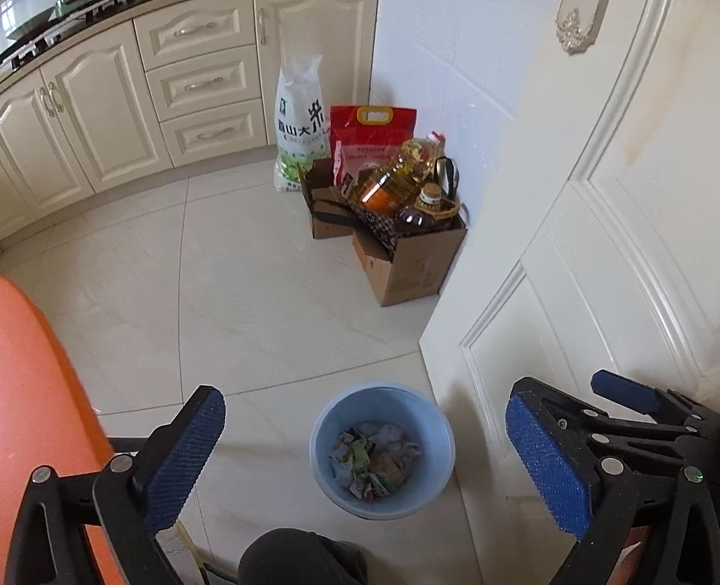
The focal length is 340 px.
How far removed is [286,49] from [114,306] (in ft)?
3.500

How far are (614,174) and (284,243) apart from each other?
3.359 feet

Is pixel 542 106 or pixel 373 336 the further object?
pixel 373 336

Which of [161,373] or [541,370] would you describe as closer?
[541,370]

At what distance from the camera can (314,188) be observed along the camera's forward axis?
1.113 m

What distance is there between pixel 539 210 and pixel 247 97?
117.1 cm

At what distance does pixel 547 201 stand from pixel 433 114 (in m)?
0.609

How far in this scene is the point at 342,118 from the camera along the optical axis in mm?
897

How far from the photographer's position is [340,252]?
1.126 m

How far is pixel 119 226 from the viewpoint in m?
1.181

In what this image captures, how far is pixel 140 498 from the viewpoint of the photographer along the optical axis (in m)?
0.062

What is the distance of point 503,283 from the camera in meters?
0.468

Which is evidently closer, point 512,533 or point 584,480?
point 584,480

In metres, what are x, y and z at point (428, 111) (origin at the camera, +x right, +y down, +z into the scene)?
(0.184, -0.492, 0.844)

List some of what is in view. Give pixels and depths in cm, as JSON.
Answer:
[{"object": "white door", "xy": [607, 188], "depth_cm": 24.6}, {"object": "light blue trash bin", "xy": [433, 427], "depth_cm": 60.9}, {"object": "cabinets", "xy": [101, 111], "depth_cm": 91.6}]

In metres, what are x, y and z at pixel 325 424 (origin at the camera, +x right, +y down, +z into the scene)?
(-0.067, 0.253, 0.639)

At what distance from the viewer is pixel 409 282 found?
3.057ft

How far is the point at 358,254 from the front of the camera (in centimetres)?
110.6
